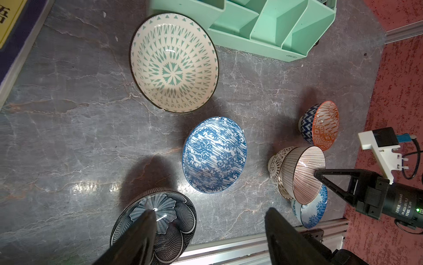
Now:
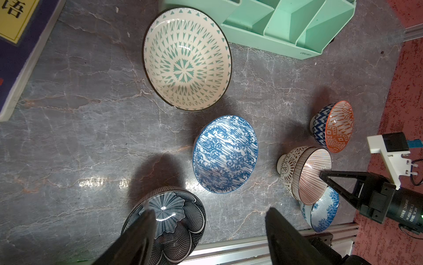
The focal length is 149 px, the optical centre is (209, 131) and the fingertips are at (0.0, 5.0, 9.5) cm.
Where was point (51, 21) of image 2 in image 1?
[37, 26]
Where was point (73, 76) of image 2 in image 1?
[60, 80]
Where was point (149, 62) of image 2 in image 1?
[137, 66]
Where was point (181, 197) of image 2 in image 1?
[172, 198]
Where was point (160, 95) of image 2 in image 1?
[148, 98]
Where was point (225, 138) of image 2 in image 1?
[216, 139]
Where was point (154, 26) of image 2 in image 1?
[141, 31]
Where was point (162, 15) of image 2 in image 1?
[149, 20]
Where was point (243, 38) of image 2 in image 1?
[231, 41]
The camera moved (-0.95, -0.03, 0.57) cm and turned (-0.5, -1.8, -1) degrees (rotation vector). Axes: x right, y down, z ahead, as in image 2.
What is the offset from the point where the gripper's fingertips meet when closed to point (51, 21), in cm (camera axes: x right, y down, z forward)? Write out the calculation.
Same point in image 1: (37, 26)
Lens distortion: small
With the camera's turn undone = (37, 26) rotated by (0.5, 1.8, 1) degrees = (48, 25)
Disparity in y = 25 - 21 = 4 px, too small to triangulate
Depth by eye ≈ 16.9 cm
Right of the camera ≈ -18.0 cm
Down from the camera ≈ -11.7 cm
From the fingertips = (right, down, depth) - fingertips = (-18.0, -11.7, 16.9) - (0.0, 5.0, 9.5) = (-18.0, -16.7, 7.4) cm
Would closing now pinch that exact spot? no
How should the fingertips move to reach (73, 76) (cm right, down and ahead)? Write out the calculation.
Same point in image 1: (60, 80)
Lens distortion: small
With the camera's turn undone = (60, 80) rotated by (0.5, 1.8, 1) degrees = (70, 78)
Disparity in x = 70 - 73 = -3 px, too small to triangulate
Depth by eye ≈ 18.8 cm
Right of the camera ≈ -17.3 cm
Down from the camera ≈ -6.5 cm
From the fingertips = (right, down, depth) - fingertips = (-17.3, -6.5, 18.8) - (0.0, 5.0, 9.5) = (-17.3, -11.5, 9.3) cm
Would closing now pinch that exact spot? no
